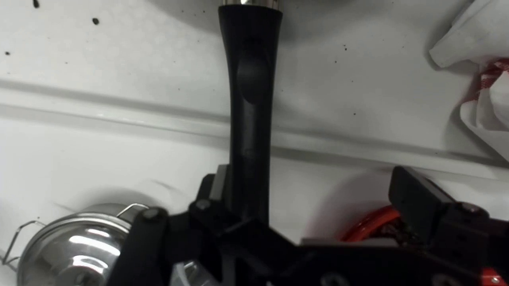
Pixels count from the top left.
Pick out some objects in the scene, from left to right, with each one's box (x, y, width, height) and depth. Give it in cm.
1. stainless steel pot: [2, 203, 146, 83], 19.8 cm
2. red bowl: [336, 205, 171, 81], 21.7 cm
3. white and red cloth: [429, 0, 80, 161], 22.1 cm

